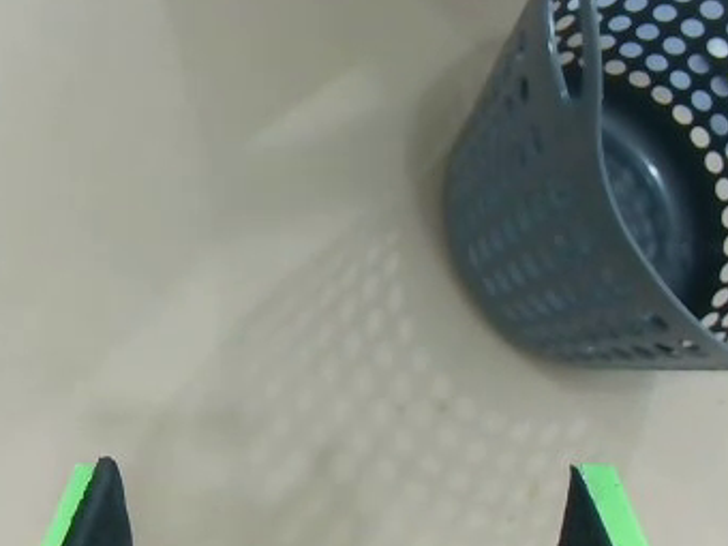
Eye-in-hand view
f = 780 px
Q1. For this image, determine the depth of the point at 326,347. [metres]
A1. 0.451 m.

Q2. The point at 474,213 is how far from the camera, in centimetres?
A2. 41.3 cm.

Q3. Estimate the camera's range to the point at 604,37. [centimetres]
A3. 45.4 cm.

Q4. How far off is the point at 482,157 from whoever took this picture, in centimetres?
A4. 38.9 cm.

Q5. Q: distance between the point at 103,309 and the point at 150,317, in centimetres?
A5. 2.8 cm.

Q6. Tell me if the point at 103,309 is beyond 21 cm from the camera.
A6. Yes.

